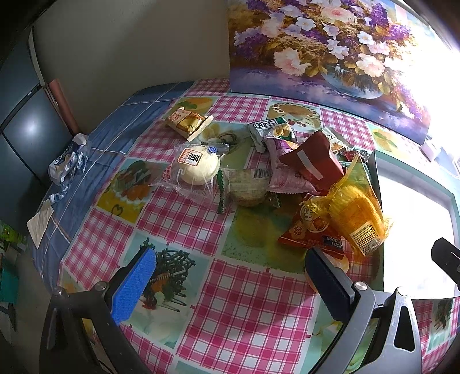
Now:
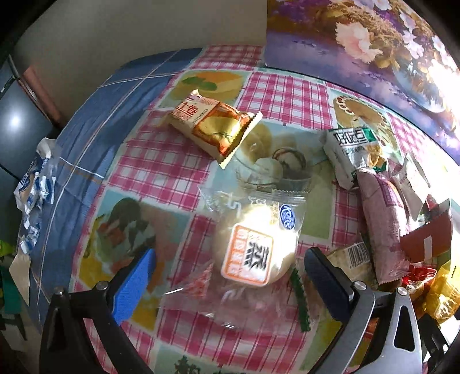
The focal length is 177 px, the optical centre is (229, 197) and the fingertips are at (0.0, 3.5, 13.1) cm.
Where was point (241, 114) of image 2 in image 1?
[200, 117]
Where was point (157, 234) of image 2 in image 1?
[151, 173]
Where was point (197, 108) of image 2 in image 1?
[180, 115]
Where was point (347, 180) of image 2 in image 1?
[259, 146]
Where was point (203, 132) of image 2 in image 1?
[181, 125]
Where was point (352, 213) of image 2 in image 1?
[263, 160]
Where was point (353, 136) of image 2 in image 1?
[267, 123]
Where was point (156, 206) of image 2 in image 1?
[154, 162]
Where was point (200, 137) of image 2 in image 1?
[179, 128]
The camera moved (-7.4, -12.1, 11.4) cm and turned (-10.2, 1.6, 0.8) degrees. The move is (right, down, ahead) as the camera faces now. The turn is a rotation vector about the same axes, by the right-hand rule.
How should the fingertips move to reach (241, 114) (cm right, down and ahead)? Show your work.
In image 1: (200, 117)
Lens distortion: too large to triangulate
Depth by eye ≈ 15.3 cm
Right of the camera ≈ 1.1 cm
Down from the camera ≈ -7.8 cm
Offset = (right, down, depth) - fingertips = (1.1, -7.8, 15.3) - (0.0, 3.5, 13.1) = (1.1, -11.3, 2.2) cm
Between the fingers? no
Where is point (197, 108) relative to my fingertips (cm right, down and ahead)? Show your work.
In image 1: (180, 115)
Lens distortion: too large to triangulate
Depth by eye ≈ 16.0 cm
Right of the camera ≈ -3.3 cm
Down from the camera ≈ -9.0 cm
Offset = (right, down, depth) - fingertips = (-3.3, -9.0, 16.0) - (0.0, 3.5, 13.1) = (-3.3, -12.5, 2.9) cm
Between the fingers? no
